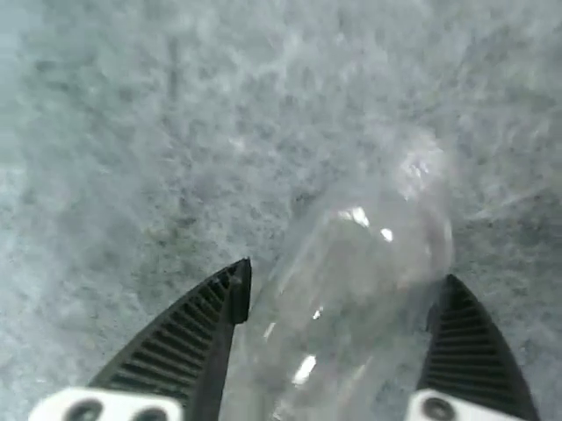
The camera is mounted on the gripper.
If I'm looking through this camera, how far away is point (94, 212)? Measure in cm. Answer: Around 15.2 centimeters
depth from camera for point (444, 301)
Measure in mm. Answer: Around 113 millimeters
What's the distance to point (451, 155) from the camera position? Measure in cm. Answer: Around 13.4 centimeters
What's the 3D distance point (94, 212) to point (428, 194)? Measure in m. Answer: Around 0.123 meters
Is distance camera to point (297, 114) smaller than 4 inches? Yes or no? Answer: No
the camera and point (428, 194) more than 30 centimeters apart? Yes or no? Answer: No
